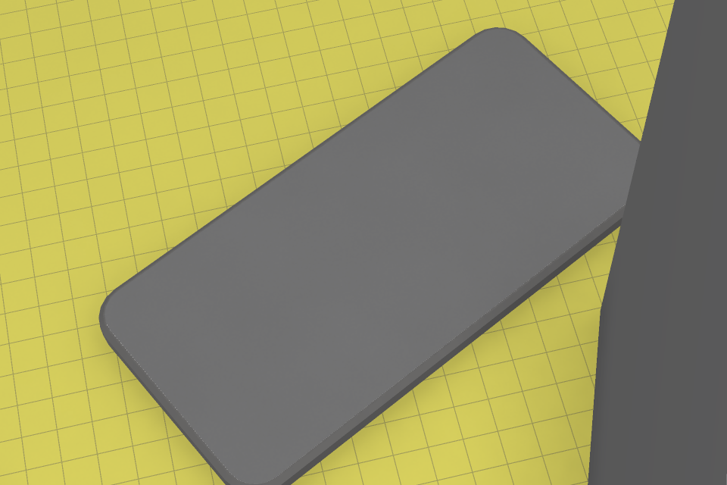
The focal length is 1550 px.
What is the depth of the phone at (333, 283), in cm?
46.9
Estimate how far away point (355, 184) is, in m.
0.455
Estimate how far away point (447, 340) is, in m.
0.429
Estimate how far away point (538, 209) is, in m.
0.449
